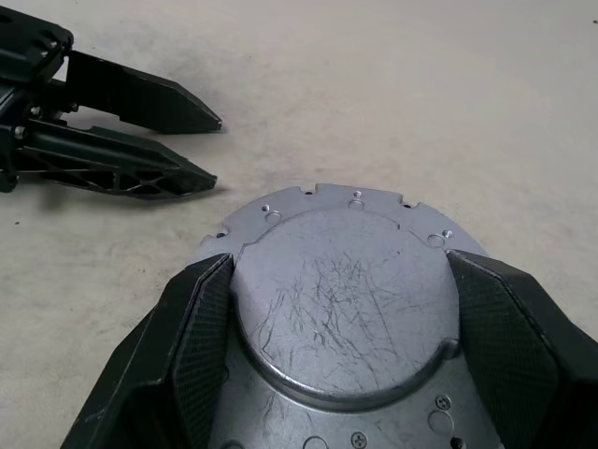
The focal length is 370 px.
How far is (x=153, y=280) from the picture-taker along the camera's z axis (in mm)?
131

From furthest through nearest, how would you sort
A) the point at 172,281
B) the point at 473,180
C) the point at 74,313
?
the point at 473,180 > the point at 74,313 > the point at 172,281

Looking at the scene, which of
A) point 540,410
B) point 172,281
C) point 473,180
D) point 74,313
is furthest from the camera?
point 473,180

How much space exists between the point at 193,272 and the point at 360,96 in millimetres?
164

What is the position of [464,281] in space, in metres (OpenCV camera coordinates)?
(0.042, 0.014, 0.091)

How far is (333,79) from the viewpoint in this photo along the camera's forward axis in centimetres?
22.3

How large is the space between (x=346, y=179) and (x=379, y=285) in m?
0.082

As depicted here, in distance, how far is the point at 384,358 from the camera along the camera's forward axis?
82 millimetres

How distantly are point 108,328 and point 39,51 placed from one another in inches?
4.16

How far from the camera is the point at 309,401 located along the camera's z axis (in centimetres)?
7.9

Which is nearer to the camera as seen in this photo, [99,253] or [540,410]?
[540,410]

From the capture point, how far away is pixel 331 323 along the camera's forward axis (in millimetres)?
88

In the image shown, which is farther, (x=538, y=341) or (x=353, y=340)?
(x=353, y=340)

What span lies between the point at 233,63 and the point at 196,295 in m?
0.197

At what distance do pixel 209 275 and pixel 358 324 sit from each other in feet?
0.122

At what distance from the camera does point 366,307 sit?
91 mm

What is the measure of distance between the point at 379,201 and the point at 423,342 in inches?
1.95

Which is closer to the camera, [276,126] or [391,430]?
[391,430]

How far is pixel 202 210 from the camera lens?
0.504ft

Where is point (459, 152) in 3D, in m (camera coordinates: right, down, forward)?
(0.081, -0.035, 0.180)

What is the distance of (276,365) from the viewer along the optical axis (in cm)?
8.2

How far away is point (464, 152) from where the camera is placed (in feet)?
0.590

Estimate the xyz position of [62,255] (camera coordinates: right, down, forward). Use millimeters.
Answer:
(-87, 11, 136)
